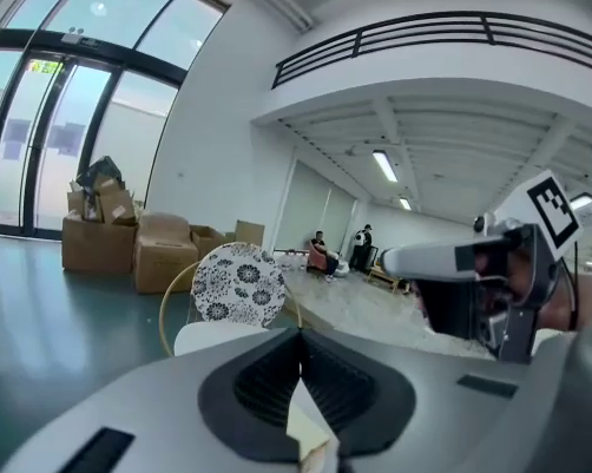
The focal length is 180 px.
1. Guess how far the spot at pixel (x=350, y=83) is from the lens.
Close to 146 centimeters.
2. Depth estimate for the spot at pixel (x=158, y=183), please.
Its depth is about 201 centimeters.
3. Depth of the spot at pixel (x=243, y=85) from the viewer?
Estimated at 234 centimeters.
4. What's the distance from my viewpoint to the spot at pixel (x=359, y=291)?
That's 401 centimeters.
